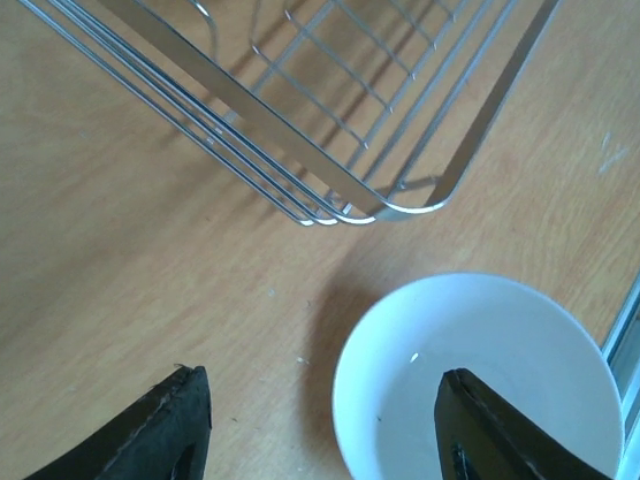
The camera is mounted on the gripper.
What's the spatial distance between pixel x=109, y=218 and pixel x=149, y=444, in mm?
166 mm
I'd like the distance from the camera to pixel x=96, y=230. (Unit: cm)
21 cm
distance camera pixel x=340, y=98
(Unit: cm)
27 cm
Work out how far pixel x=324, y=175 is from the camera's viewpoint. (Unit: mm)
143 mm
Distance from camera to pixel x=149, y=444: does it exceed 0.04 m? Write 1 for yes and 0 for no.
1
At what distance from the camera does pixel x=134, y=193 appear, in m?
0.22 m
